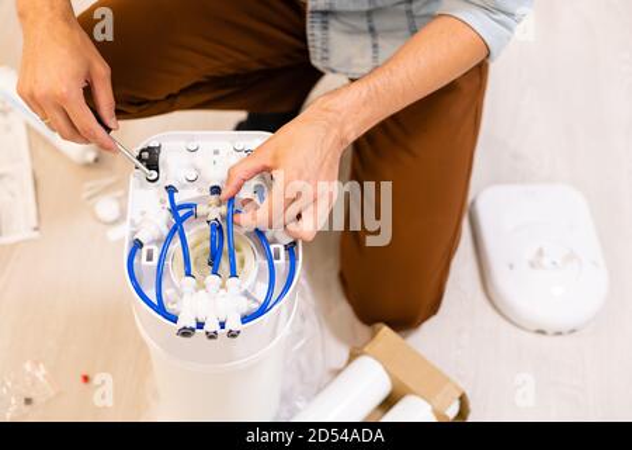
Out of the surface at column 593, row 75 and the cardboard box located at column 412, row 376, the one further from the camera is the surface at column 593, row 75.
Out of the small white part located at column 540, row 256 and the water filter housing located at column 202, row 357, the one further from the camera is the small white part.
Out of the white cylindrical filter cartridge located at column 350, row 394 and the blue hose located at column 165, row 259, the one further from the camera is the white cylindrical filter cartridge.
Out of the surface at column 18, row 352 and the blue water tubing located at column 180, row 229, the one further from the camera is the surface at column 18, row 352.
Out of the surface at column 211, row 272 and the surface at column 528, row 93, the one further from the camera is the surface at column 528, row 93.
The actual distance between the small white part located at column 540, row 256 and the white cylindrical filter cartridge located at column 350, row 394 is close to 0.39 m.
